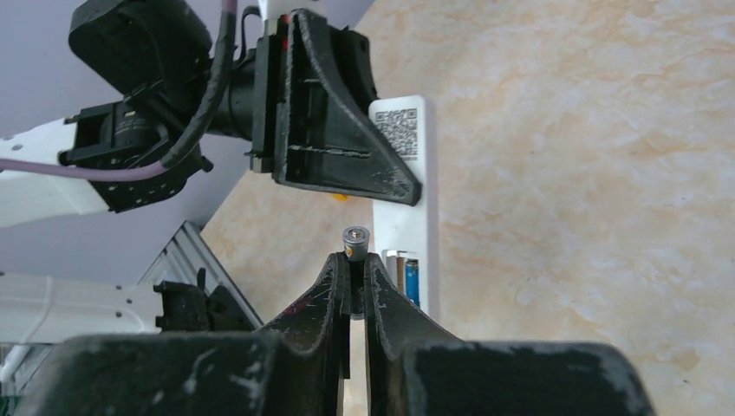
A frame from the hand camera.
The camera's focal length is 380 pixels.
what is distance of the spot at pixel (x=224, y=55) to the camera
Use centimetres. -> about 19.6 centimetres
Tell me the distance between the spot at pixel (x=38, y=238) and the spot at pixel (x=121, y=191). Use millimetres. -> about 485 millimetres
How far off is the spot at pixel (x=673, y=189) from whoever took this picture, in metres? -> about 0.361 metres
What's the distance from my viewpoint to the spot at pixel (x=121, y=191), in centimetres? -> about 28.1 centimetres
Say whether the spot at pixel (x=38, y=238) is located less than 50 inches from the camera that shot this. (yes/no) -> yes
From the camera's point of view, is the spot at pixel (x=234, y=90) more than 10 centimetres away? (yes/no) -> yes
